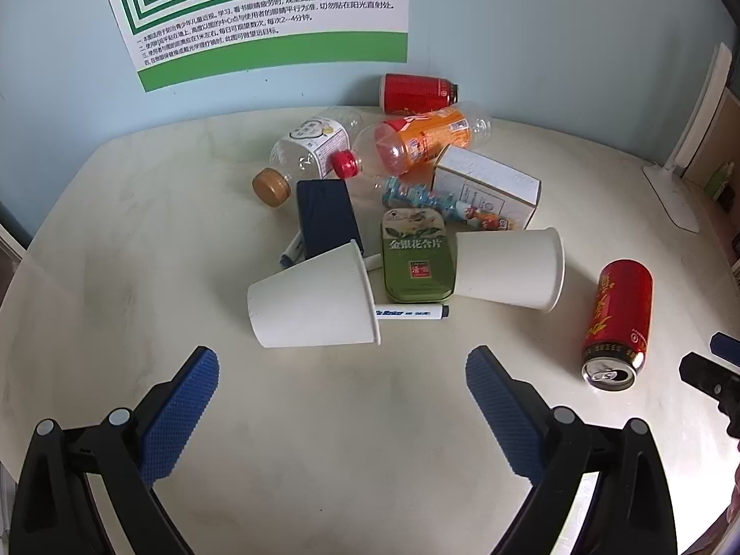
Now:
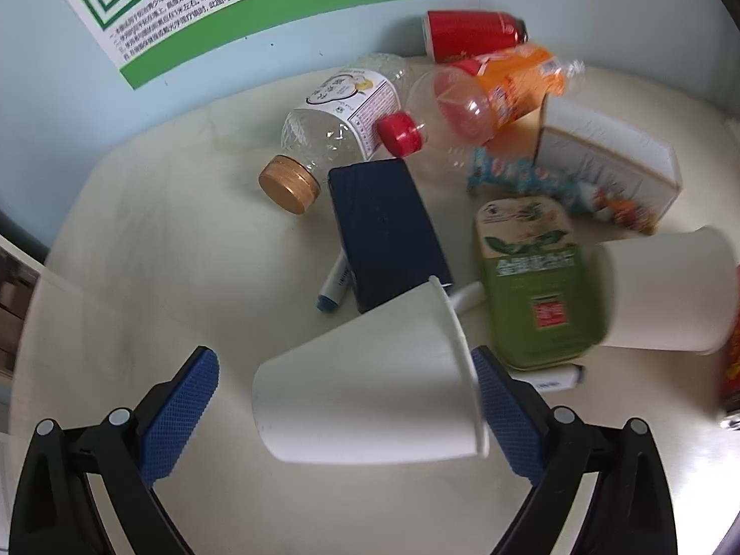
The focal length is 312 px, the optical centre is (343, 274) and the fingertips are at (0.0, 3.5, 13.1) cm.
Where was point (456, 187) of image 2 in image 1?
[375, 199]
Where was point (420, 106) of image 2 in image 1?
[361, 147]
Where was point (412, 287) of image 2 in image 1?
[339, 245]
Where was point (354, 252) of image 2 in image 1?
[307, 232]
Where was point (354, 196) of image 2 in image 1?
[311, 199]
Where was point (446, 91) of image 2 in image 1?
[382, 138]
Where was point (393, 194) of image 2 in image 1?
[335, 201]
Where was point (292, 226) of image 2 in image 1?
[269, 214]
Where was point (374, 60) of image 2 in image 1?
[338, 111]
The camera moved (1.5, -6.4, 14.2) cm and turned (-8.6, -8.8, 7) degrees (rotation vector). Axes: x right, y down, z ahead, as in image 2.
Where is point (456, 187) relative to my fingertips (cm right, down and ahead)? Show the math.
Match in image 1: (375, 199)
Lens distortion: too large to triangulate
Depth ≈ 19.4 cm
Right of the camera ≈ 7.6 cm
Down from the camera ≈ -5.9 cm
From the fingertips = (right, down, depth) - fingertips = (7.6, -5.9, 19.4) - (0.0, 3.5, 13.1) = (7.6, -9.4, 6.3) cm
Between the fingers? no
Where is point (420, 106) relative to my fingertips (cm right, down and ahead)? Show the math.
Match in image 1: (361, 147)
Lens distortion: too large to triangulate
Depth ≈ 17.8 cm
Right of the camera ≈ 5.0 cm
Down from the camera ≈ -11.0 cm
From the fingertips = (right, down, depth) - fingertips = (5.0, -11.0, 17.8) - (0.0, 3.5, 13.1) = (5.0, -14.5, 4.7) cm
Between the fingers? no
